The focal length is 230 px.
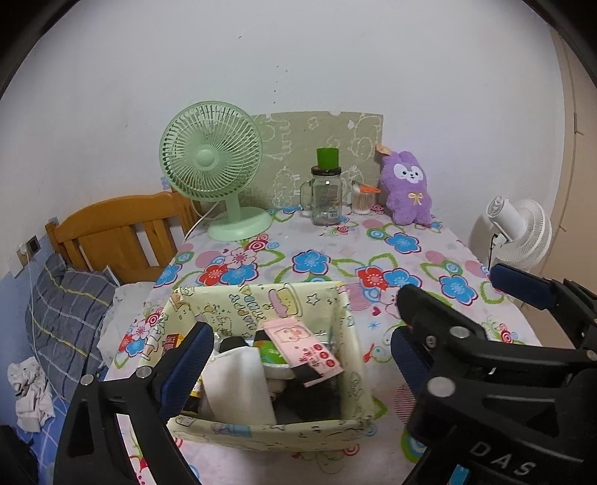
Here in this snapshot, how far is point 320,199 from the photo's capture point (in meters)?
0.526

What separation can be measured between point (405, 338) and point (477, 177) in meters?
0.859

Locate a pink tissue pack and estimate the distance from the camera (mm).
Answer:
(312, 352), 197 mm

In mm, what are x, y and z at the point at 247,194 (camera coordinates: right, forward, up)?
(-158, 656, 198)

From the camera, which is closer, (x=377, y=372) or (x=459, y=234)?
(x=377, y=372)

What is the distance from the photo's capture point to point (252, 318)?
0.842 feet

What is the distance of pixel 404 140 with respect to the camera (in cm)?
56.4

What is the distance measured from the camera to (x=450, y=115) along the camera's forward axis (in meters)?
0.498

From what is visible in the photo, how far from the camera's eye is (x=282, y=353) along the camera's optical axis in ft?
0.648

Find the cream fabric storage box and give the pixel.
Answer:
(268, 425)

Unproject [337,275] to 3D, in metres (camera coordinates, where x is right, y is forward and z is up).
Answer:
(0.065, 0.401, -0.026)

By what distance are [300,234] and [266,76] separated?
0.443 meters

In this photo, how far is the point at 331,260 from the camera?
0.441 metres

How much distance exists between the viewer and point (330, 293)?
0.797 ft

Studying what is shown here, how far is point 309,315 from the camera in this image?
0.255 metres

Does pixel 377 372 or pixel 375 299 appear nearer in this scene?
pixel 377 372

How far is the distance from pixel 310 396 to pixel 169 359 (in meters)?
0.153

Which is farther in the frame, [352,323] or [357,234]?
[357,234]

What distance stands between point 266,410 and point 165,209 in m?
0.677
